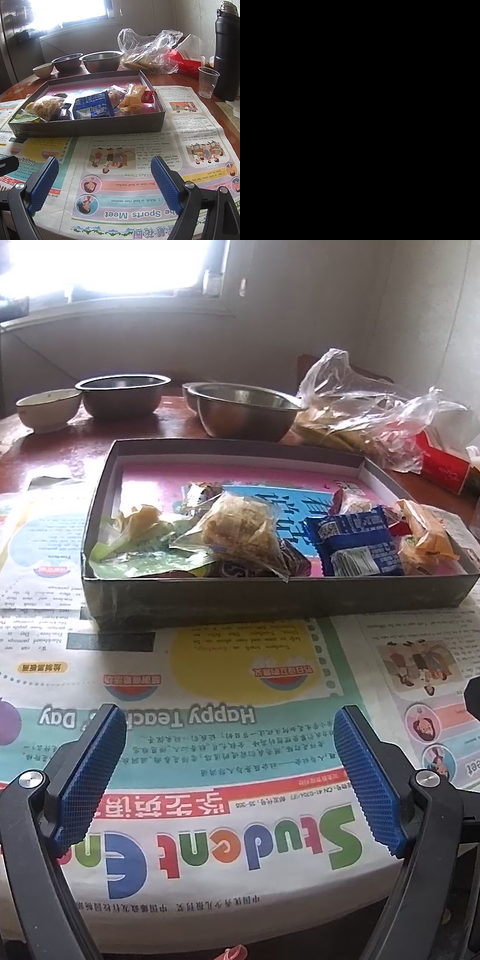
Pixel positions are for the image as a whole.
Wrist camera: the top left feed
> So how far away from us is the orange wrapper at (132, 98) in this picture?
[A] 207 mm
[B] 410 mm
A
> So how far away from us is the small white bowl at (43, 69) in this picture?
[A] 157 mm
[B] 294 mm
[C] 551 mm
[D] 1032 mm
C
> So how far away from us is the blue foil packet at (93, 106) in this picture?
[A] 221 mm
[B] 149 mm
A
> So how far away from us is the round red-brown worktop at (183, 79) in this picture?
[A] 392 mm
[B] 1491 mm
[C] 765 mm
A
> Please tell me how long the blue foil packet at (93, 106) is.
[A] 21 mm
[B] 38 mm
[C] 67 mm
C
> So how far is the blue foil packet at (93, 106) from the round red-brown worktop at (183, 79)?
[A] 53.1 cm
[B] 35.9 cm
B
